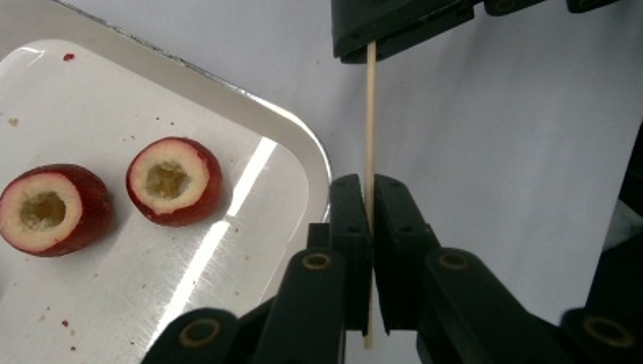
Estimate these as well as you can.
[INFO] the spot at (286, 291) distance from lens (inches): 2.4
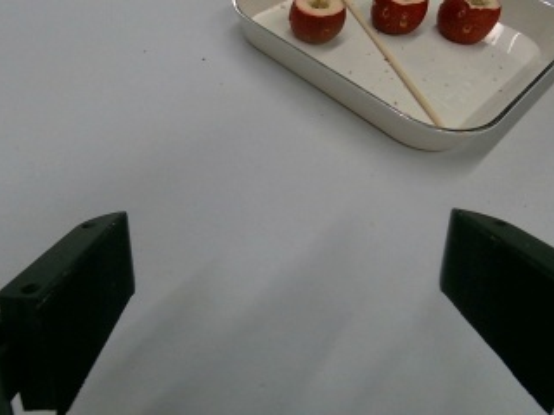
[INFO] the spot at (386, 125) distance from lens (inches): 6.7
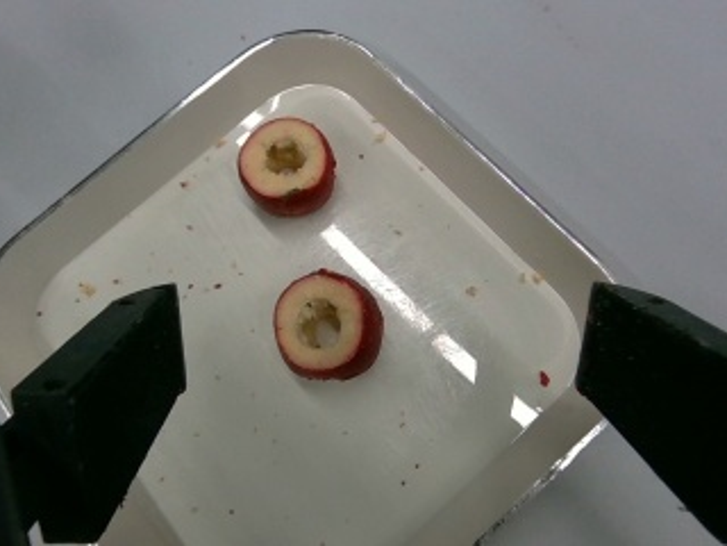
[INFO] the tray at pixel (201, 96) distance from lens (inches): 6.1
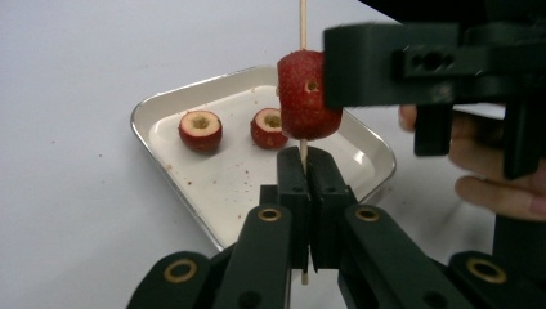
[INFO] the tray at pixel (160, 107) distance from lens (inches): 8.1
